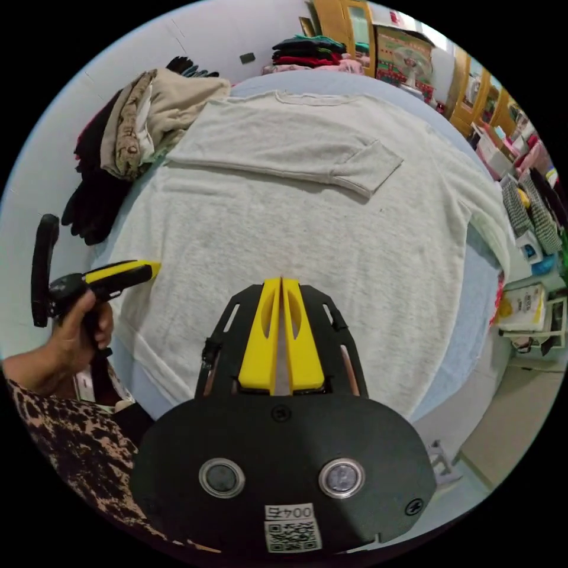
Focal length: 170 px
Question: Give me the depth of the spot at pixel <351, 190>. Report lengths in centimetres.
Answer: About 20.7 centimetres

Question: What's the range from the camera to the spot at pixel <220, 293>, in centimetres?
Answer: About 22.5 centimetres

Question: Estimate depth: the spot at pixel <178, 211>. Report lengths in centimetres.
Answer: About 27.7 centimetres

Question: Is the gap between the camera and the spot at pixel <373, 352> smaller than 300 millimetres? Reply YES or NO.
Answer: YES

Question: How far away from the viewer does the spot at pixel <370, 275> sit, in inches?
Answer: About 7.3 inches

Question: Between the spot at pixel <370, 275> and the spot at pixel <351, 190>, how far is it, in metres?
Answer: About 0.129 metres

